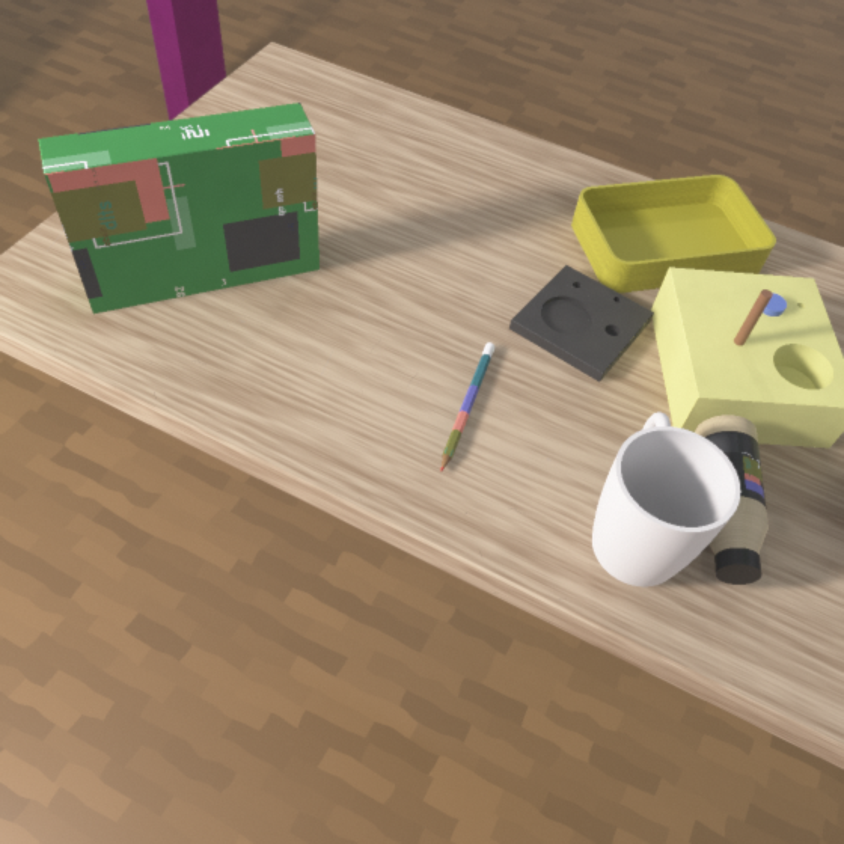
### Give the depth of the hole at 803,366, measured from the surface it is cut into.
3 cm

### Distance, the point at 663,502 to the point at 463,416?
16 cm

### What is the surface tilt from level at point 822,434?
90°

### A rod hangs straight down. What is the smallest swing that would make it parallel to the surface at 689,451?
1°

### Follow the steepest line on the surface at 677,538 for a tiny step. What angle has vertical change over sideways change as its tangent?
90°

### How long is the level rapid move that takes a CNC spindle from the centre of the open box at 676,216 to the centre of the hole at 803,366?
20 cm

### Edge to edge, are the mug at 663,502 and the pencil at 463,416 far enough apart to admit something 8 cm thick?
yes

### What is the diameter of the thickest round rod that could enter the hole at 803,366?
5 cm

